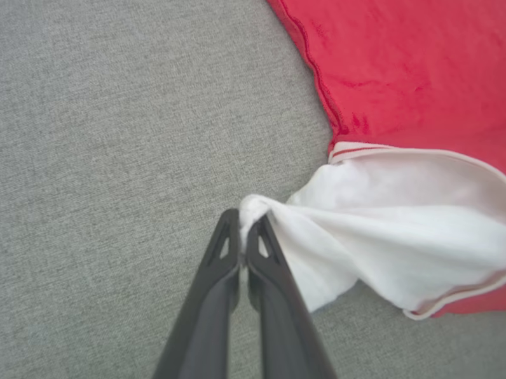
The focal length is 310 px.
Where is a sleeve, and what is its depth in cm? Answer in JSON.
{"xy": [397, 232], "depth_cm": 11.0}
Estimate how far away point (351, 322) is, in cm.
15.7
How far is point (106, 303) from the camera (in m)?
0.143
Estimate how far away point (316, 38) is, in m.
0.185
